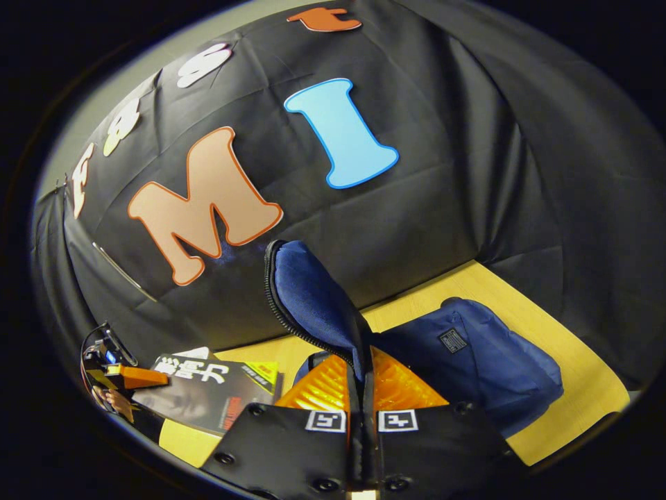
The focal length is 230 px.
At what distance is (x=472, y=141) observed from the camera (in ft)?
1.258

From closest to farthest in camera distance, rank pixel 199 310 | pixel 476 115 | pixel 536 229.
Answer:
pixel 476 115
pixel 536 229
pixel 199 310

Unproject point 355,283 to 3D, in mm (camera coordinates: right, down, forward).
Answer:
(55, 94, 539)

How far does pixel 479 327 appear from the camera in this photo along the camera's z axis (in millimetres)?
275

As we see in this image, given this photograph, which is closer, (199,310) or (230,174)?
(230,174)

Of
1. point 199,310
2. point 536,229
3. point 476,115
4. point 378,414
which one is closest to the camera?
point 378,414

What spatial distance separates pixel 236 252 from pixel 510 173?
70.4cm

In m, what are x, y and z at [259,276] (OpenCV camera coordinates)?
(-0.183, 0.072, 0.522)

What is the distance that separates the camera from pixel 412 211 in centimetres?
45.9

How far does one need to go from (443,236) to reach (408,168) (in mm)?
206

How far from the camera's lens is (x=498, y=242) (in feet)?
1.595

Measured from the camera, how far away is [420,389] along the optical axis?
0.077 m

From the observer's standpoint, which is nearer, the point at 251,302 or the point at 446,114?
the point at 446,114

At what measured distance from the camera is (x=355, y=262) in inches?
20.19

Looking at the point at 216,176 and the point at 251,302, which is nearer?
the point at 216,176

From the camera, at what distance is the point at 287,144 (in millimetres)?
401

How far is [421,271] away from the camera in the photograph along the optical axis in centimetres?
53.2

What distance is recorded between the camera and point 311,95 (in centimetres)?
36.5

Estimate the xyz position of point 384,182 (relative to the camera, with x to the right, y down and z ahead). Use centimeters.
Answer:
(10.4, -15.9, 43.4)

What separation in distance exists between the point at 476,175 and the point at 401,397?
0.536 m

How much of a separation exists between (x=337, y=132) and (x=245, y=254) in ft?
1.185

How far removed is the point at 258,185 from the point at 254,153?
0.080m

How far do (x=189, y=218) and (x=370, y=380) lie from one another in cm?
52.7
